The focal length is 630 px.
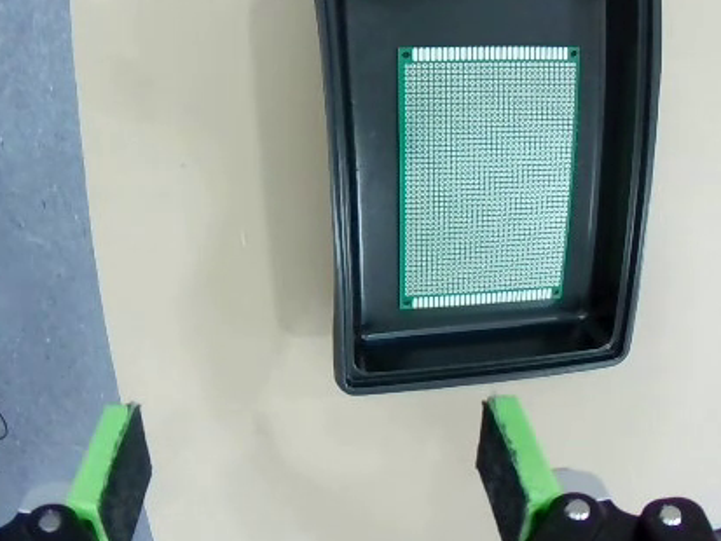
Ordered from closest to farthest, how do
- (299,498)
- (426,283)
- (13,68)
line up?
(426,283) → (299,498) → (13,68)

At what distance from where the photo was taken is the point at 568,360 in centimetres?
28.4

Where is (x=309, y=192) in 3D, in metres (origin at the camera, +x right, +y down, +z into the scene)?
(-0.022, -0.034, 0.270)

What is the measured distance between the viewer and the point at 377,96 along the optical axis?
0.828 feet

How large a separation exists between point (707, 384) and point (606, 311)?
0.12m

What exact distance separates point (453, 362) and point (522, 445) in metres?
0.17

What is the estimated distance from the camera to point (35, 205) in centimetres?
116.8

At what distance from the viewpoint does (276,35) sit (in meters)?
0.24

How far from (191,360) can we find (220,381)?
1.9cm

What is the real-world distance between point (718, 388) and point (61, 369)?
4.447 feet

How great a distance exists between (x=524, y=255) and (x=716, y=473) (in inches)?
9.70

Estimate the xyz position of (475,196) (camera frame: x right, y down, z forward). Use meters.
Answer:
(0.051, -0.032, 0.274)

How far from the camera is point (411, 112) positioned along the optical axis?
0.26 metres

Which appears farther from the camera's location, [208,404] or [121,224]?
[208,404]

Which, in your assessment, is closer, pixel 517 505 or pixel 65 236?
pixel 517 505

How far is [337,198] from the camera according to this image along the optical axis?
0.777 feet

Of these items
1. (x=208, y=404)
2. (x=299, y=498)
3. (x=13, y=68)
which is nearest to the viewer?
(x=208, y=404)

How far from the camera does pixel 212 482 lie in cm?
33.8

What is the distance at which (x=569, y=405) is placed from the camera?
0.33 m

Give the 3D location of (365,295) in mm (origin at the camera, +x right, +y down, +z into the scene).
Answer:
(3, 12, 290)

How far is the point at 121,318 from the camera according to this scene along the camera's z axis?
29.0cm

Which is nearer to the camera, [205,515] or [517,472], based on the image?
[517,472]

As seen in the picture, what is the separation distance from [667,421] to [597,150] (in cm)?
18.5
